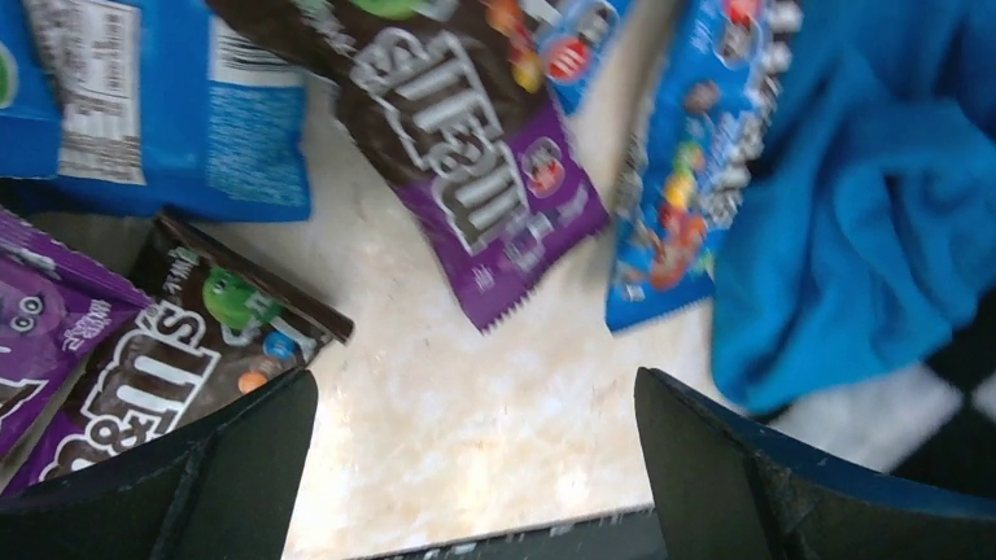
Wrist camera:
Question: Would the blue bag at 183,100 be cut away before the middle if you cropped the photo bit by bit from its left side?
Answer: yes

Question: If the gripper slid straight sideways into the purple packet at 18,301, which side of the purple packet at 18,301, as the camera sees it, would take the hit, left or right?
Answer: right

